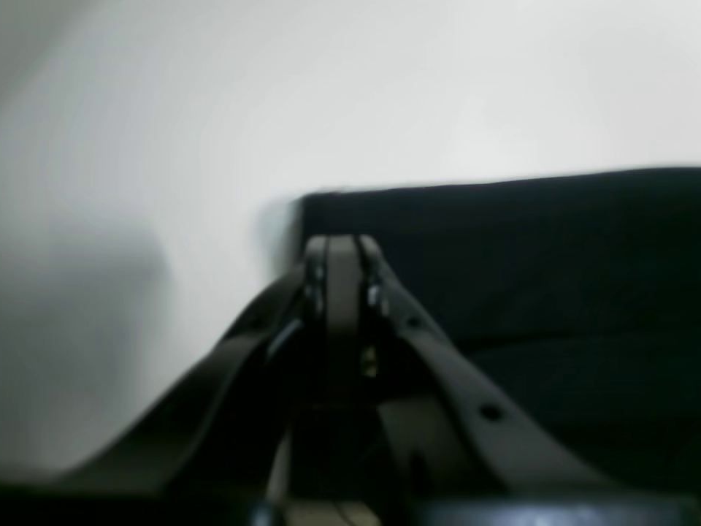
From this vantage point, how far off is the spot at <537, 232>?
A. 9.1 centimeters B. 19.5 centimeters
B
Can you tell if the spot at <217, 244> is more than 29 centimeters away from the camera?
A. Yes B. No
B
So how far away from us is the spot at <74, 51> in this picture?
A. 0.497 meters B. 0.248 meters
B
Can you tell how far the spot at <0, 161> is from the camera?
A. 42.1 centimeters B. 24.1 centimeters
B
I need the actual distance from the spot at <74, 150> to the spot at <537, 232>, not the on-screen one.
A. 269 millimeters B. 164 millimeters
A
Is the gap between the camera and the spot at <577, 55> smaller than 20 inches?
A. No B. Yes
B
